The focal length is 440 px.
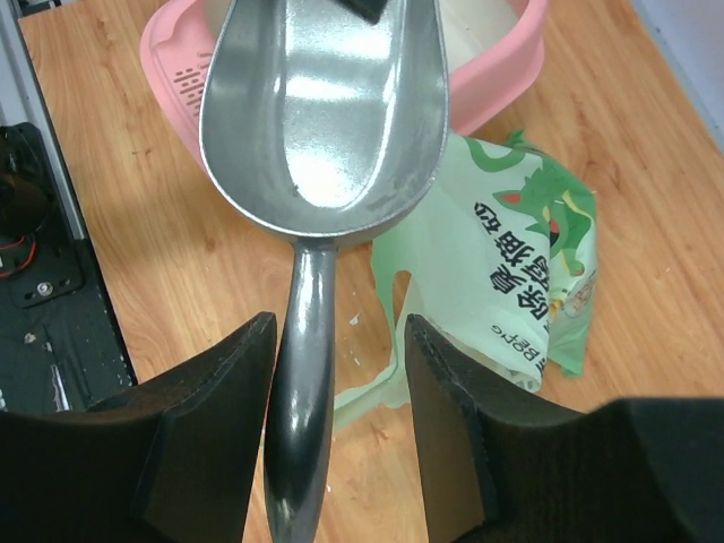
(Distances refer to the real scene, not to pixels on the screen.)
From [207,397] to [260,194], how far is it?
0.280 feet

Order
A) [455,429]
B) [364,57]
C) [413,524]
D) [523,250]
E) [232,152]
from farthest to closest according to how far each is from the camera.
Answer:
[413,524] → [523,250] → [364,57] → [232,152] → [455,429]

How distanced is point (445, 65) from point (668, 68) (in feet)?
1.823

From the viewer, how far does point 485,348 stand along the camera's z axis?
0.909 feet

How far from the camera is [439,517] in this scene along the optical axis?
0.090 metres

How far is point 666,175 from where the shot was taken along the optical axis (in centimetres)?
51.1

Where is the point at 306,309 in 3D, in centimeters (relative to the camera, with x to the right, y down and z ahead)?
(-1.6, 1.2, 13.0)

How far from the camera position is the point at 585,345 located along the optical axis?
44.6 cm

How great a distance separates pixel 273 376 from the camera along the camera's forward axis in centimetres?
13.7

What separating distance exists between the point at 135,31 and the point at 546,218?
1.674ft

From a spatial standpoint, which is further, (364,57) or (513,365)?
(513,365)

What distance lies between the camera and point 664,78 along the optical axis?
537 mm

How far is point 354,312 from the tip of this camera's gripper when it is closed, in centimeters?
31.6

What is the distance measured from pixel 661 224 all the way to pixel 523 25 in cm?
28.9

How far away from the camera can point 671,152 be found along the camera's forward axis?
517 mm

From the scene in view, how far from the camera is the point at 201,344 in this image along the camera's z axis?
45.1cm

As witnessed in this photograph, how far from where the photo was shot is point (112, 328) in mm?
449

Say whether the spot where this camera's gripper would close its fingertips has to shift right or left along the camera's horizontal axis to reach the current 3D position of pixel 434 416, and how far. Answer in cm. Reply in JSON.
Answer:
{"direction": "right", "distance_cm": 2.3}

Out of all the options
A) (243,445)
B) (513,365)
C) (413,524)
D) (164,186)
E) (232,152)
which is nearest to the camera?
(243,445)

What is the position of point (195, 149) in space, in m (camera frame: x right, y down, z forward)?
(-0.151, -0.109, 0.403)

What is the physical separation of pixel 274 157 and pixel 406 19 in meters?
0.073

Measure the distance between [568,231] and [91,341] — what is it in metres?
0.475

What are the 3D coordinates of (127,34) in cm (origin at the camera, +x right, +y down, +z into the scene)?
(-27.5, -27.8, 51.6)

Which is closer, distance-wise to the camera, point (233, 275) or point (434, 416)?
point (434, 416)

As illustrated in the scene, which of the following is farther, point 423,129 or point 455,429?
point 423,129

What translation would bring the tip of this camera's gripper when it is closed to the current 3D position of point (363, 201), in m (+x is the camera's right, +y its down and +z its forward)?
(0.008, -0.044, 0.010)

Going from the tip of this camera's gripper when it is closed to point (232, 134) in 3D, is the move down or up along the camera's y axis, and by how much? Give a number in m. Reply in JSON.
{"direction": "up", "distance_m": 0.066}
